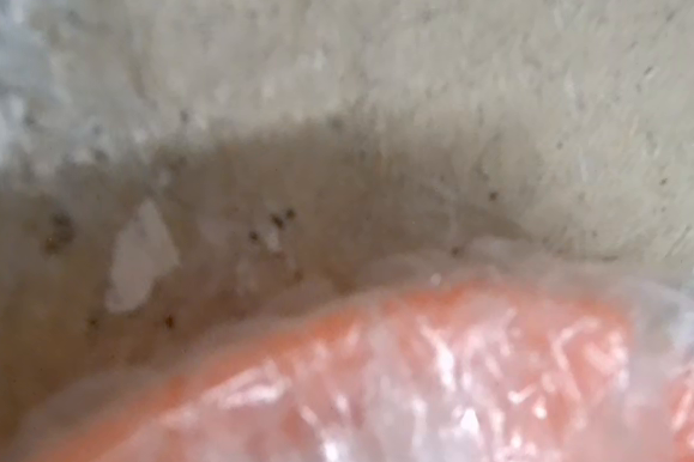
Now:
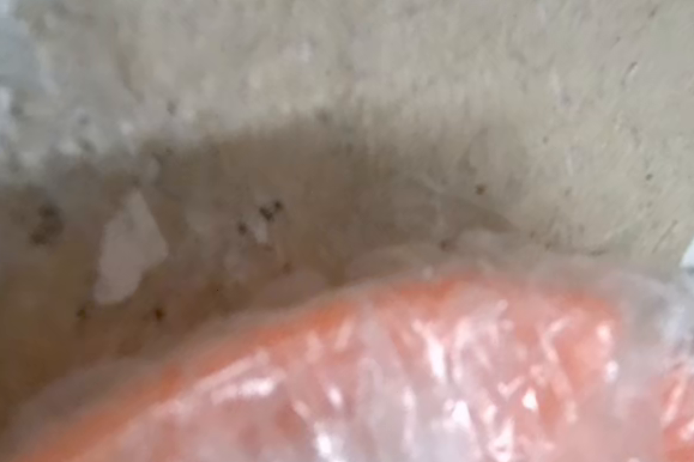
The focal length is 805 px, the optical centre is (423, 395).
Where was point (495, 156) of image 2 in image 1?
[508, 162]
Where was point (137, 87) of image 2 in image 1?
[150, 96]
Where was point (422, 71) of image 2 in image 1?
[436, 77]
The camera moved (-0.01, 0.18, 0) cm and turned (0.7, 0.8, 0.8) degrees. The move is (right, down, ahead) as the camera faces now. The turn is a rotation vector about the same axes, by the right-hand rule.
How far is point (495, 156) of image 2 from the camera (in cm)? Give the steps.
In image 1: (508, 162)
Lens distortion: small, but non-square pixels can throw off triangulation
Depth ~ 9.4 cm
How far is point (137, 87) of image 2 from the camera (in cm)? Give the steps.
In image 1: (150, 96)
Lens distortion: small, but non-square pixels can throw off triangulation
Depth ~ 6.5 cm
